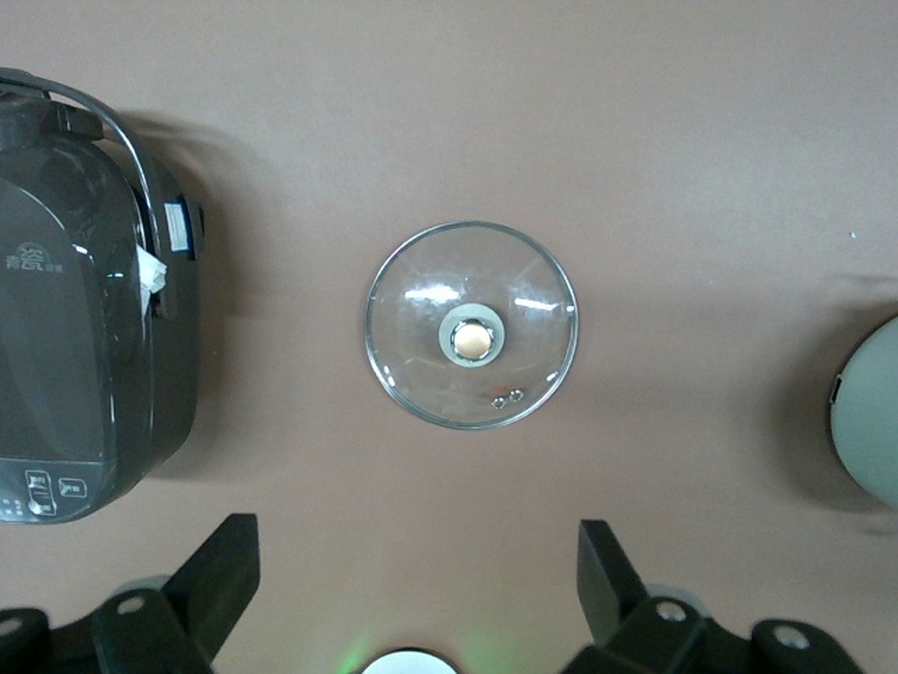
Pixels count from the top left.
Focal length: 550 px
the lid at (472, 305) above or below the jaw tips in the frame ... above
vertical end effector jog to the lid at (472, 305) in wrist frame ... up by 0.065 meters
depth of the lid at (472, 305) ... 0.596 meters
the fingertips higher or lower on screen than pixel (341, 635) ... higher
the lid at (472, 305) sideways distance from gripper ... right by 0.030 meters
